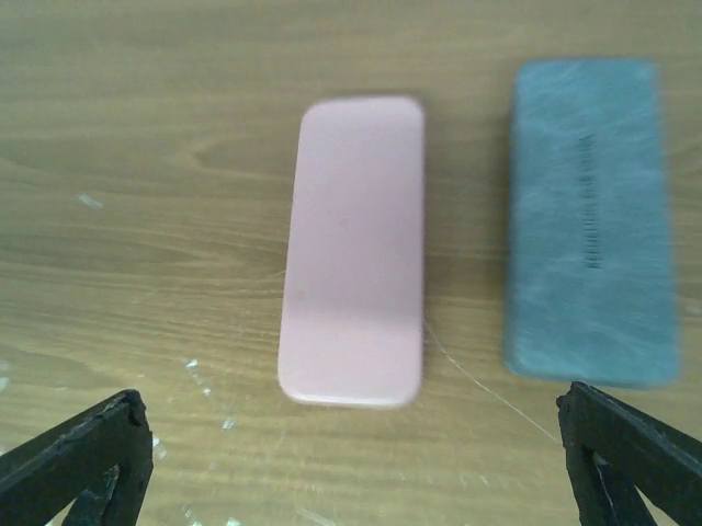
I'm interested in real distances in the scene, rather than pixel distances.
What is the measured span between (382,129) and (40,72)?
28.0 centimetres

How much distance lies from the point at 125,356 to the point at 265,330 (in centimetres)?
8.7

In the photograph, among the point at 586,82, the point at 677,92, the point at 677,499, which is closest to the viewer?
the point at 677,499

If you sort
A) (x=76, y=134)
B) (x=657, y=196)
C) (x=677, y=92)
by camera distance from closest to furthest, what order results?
(x=657, y=196) < (x=677, y=92) < (x=76, y=134)

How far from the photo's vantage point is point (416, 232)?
8.28 inches

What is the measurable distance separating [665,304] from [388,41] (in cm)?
22.1

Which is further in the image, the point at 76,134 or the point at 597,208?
the point at 76,134

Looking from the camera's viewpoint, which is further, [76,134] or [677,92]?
[76,134]

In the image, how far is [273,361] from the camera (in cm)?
23.5

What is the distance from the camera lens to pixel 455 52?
0.886 ft

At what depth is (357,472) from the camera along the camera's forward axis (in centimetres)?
21.3

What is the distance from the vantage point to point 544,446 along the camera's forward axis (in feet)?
0.67

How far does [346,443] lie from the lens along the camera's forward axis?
218 mm

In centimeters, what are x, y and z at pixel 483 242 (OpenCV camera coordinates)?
(7.1, -1.2, 23.4)

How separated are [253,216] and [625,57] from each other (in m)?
0.24

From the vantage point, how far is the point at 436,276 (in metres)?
0.23

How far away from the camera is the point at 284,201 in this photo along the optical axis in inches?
10.26

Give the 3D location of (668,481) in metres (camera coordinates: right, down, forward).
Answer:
(0.047, 0.032, 0.063)

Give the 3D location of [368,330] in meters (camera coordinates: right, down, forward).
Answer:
(0.007, 0.031, 0.201)

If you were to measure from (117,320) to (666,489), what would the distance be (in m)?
0.27

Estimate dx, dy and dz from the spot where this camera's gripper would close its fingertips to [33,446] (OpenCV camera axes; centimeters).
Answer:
(-5.1, -0.4, -2.8)

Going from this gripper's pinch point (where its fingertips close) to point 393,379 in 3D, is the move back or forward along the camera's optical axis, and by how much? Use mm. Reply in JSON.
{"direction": "forward", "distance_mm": 98}

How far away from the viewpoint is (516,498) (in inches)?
7.85

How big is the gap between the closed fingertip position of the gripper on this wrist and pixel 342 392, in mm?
104

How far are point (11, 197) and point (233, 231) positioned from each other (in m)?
0.17

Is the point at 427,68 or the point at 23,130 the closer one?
the point at 427,68

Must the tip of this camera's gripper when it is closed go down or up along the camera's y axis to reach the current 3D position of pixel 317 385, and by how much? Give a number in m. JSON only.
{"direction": "down", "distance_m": 0.023}
